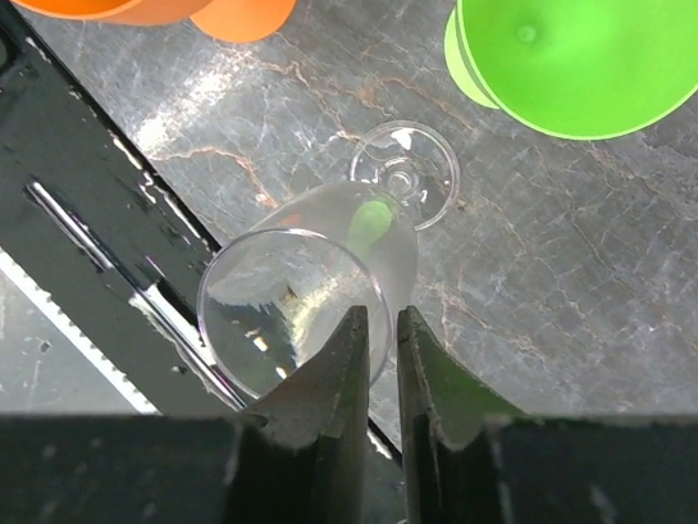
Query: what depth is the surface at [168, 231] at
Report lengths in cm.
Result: Around 37 centimeters.
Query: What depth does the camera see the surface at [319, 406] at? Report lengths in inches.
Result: Around 3 inches.
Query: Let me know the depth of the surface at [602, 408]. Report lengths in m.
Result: Around 0.37 meters.
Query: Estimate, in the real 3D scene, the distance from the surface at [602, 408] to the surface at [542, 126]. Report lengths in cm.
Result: Around 27 centimeters.
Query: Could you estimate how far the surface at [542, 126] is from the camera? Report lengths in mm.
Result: Around 170 millimeters.
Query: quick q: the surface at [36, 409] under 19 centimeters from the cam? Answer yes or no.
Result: No.
